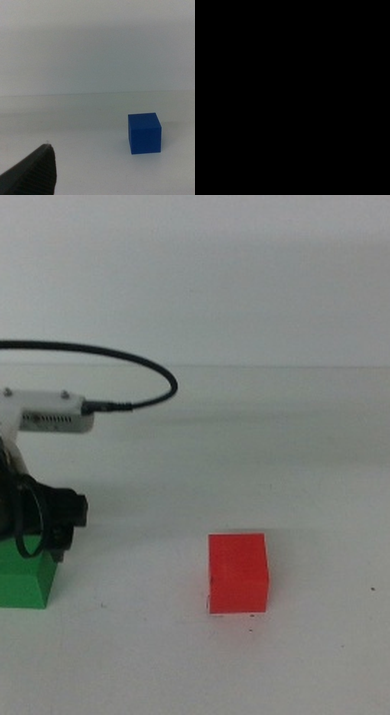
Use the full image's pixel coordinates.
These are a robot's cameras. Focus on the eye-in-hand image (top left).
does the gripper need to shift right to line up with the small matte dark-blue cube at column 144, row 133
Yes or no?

Yes

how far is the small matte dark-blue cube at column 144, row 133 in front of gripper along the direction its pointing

The small matte dark-blue cube at column 144, row 133 lies ahead of the gripper tips, along the gripper axis, by 9.8 inches.

